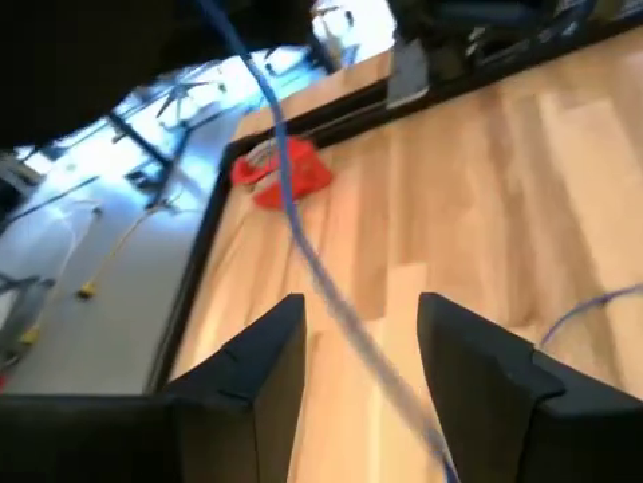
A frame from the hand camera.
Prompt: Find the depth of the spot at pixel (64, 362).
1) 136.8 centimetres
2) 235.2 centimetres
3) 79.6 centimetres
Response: 2

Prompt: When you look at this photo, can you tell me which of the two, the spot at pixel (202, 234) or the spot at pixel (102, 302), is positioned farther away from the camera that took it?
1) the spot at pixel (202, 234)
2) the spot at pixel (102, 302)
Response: 2

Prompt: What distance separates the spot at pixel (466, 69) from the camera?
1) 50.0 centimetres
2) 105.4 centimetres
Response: 1

